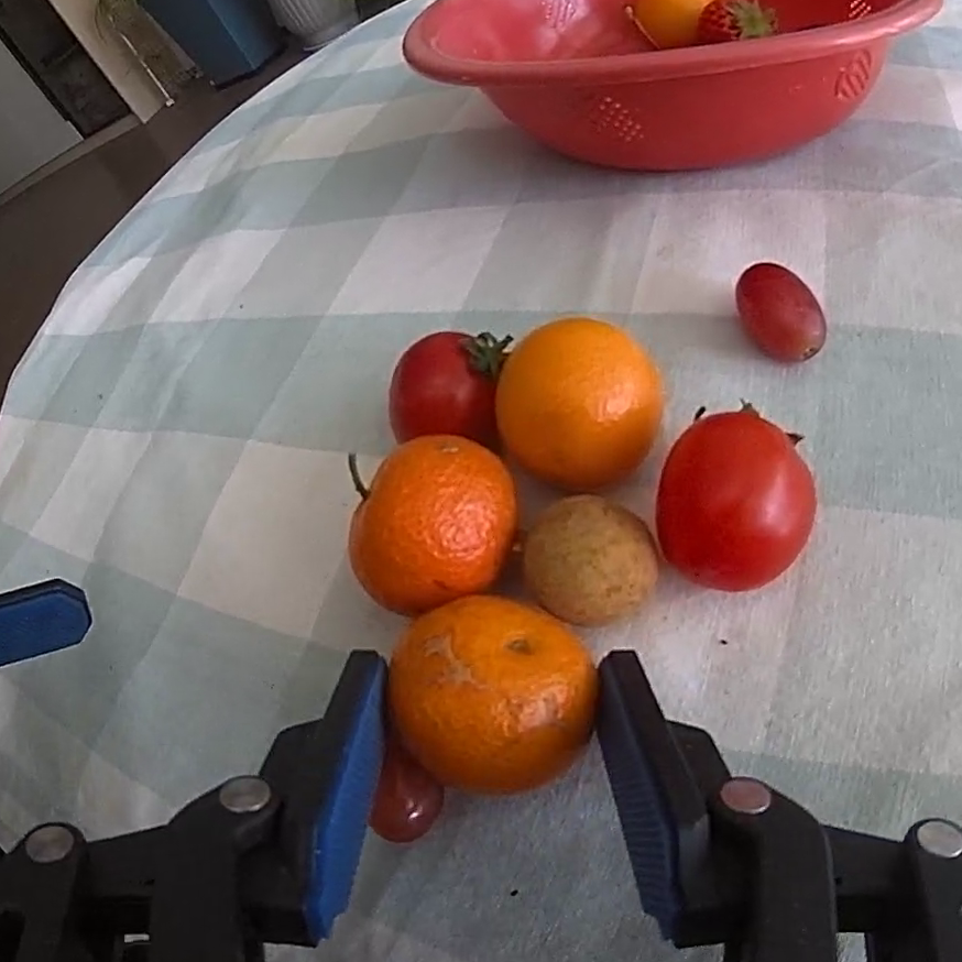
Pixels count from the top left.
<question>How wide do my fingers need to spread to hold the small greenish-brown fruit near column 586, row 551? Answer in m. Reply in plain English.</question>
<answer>The breadth of the small greenish-brown fruit near column 586, row 551 is about 0.025 m.</answer>
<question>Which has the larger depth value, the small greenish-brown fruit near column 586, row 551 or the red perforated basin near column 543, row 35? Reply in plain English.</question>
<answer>In this photo, of the small greenish-brown fruit near column 586, row 551 and the red perforated basin near column 543, row 35, the more distant one is the red perforated basin.</answer>
